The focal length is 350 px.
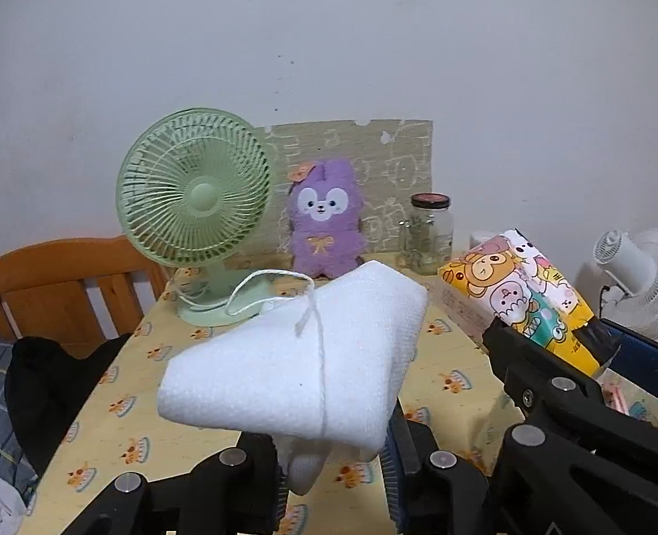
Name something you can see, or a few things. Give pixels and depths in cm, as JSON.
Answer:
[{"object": "bench", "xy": [142, 411], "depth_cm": 35.5}, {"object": "white towel", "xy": [296, 359], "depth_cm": 7.1}, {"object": "green fan", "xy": [194, 194], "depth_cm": 40.1}]

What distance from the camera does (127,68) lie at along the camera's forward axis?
1.843 ft

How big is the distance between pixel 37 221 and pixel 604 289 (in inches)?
55.53

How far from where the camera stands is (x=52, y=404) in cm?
57.6

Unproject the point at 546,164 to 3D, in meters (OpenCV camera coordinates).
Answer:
(0.486, -0.244, 0.657)

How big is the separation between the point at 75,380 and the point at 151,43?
806 millimetres

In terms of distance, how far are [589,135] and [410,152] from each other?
0.46 meters

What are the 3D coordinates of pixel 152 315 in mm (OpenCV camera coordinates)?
(-313, 79, 561)

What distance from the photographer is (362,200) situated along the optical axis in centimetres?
63.8

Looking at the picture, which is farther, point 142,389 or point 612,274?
point 612,274

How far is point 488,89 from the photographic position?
0.60m

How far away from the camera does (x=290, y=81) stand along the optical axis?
60.1 cm

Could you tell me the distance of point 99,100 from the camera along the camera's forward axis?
58.2 cm

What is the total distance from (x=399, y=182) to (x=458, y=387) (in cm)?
44.5

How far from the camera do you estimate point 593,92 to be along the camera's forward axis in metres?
0.57

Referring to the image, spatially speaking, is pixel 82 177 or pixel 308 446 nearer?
pixel 308 446

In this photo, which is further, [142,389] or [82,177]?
[82,177]

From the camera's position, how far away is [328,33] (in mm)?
562
